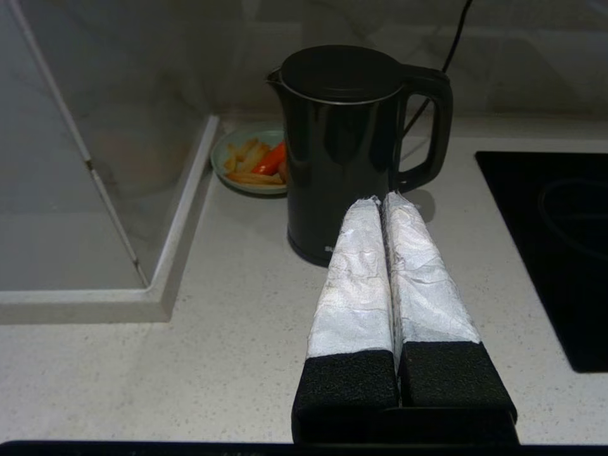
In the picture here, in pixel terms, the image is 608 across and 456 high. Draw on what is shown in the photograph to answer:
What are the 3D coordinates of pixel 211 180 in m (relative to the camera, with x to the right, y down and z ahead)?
(-0.149, -0.076, 0.688)

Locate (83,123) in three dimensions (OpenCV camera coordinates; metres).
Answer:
(-0.178, -0.085, 0.352)

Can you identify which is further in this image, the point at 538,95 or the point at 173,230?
the point at 538,95

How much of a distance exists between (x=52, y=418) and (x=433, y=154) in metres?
0.492

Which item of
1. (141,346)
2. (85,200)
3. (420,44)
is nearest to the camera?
(85,200)

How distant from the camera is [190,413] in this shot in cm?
41.5

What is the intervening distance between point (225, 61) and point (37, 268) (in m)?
0.443

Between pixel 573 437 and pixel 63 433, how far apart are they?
49.7 centimetres

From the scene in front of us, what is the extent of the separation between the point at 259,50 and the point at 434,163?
38.1cm

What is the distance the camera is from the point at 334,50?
0.462 m

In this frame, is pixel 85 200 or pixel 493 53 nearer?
pixel 85 200

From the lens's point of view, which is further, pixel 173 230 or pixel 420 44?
pixel 420 44

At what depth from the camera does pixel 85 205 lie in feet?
1.283

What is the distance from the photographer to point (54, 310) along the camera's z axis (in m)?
0.480

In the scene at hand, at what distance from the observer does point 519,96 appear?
2.383ft

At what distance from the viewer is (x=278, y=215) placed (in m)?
0.624

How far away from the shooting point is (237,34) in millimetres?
684

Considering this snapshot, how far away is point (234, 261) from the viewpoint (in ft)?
1.836

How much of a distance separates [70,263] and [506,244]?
1.797 feet

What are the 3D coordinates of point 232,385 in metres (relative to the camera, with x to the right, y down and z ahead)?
(-0.073, 0.164, 0.434)

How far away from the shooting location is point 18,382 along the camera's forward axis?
44.8 centimetres

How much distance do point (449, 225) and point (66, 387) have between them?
517 millimetres

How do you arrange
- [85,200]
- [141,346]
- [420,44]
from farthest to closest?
[420,44] > [141,346] > [85,200]
